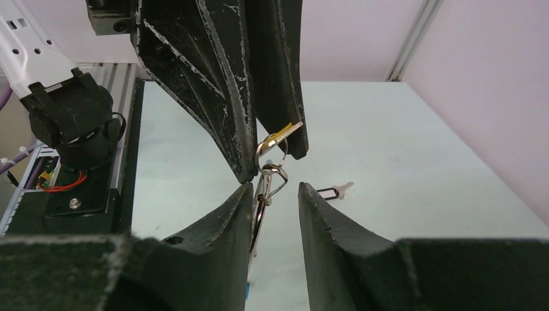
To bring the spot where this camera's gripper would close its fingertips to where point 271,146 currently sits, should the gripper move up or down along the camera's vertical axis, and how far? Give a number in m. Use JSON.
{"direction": "up", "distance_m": 0.021}

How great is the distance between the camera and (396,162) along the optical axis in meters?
0.564

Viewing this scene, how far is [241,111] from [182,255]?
0.072 meters

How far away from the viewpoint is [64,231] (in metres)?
0.355

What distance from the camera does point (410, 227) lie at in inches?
17.96

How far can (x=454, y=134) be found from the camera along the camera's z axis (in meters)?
0.668

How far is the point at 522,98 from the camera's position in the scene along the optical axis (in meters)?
0.541

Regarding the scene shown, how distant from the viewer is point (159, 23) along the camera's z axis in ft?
0.379

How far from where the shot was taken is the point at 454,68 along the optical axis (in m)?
0.674

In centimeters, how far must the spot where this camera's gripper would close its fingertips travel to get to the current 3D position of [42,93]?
32.0

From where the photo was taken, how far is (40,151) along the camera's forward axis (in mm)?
440

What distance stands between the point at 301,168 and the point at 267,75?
0.400m

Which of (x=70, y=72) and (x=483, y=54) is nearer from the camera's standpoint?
(x=70, y=72)

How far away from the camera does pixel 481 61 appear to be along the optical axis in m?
0.608

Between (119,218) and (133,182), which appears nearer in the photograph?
(119,218)

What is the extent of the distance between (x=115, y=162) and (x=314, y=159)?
343 millimetres

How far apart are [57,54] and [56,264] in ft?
1.300

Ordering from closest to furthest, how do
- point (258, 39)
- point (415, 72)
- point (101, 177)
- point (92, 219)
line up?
point (258, 39) → point (92, 219) → point (101, 177) → point (415, 72)

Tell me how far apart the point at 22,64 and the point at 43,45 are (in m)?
0.031

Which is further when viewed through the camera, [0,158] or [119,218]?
[0,158]

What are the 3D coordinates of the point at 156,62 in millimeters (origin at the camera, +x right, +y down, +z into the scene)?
(-57, -45, 132)

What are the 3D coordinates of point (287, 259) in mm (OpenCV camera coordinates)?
(14, 142, 385)

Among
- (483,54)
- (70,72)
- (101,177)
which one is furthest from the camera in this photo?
(483,54)

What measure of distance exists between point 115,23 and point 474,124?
0.734m

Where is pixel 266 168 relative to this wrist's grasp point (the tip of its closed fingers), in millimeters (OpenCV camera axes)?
(-4, -12, -26)

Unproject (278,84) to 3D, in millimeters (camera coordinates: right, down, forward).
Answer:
(1, -30, 114)

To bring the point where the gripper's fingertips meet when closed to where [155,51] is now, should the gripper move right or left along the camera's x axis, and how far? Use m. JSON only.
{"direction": "left", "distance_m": 0.056}
